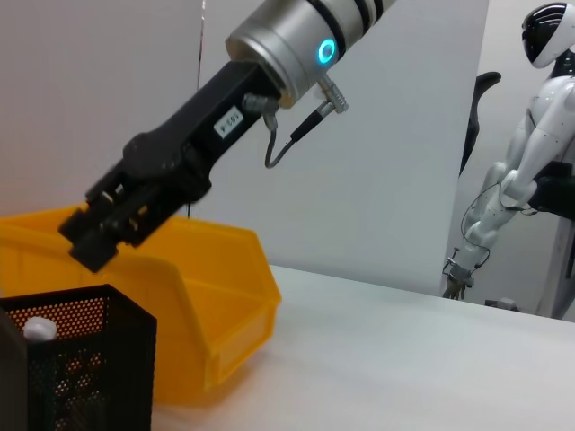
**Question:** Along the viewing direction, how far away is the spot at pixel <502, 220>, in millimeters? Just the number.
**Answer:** 1783

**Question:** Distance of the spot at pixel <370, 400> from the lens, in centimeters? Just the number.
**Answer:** 46.9

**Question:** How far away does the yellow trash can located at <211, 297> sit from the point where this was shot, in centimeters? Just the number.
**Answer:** 52.5

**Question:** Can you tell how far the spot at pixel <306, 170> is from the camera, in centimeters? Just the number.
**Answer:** 80.6

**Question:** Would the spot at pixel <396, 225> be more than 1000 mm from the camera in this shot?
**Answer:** No.

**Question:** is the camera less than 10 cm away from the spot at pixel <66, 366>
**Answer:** No.

